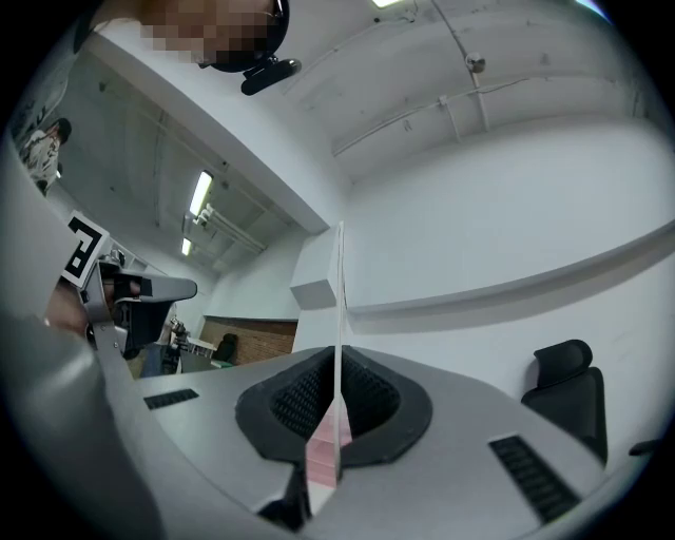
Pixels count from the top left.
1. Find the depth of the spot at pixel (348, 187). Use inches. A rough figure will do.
73 in.
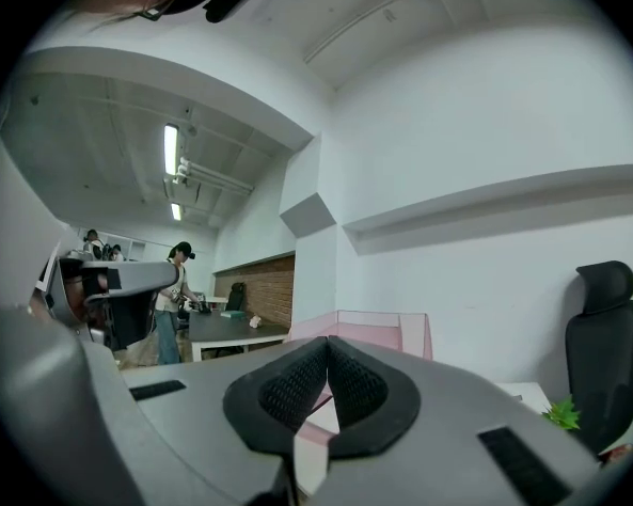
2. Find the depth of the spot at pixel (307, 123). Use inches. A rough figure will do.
39 in.
